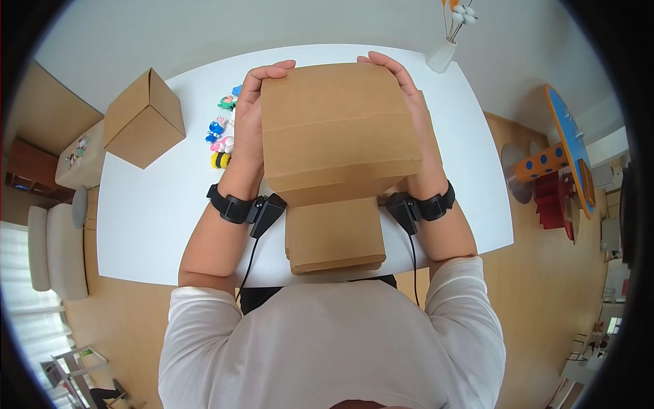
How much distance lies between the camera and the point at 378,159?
18.0 centimetres

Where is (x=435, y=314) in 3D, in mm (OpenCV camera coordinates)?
(163, 135, 228)

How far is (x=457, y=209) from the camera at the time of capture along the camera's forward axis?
27.8 cm

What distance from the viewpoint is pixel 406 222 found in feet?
0.990

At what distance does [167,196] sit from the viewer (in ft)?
1.339

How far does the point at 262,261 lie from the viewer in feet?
1.242

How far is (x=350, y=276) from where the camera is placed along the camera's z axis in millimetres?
350

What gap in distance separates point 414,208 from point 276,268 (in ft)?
0.872

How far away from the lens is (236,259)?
30.2 cm

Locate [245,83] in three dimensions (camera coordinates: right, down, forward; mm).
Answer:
(-82, -153, 200)

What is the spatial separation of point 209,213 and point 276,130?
16.0 centimetres

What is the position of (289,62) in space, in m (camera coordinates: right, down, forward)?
(-0.033, -0.189, 0.208)

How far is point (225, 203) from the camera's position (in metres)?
0.257

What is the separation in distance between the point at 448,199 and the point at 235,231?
0.304m

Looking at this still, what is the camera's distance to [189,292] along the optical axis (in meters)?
0.236

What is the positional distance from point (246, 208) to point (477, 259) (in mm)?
366
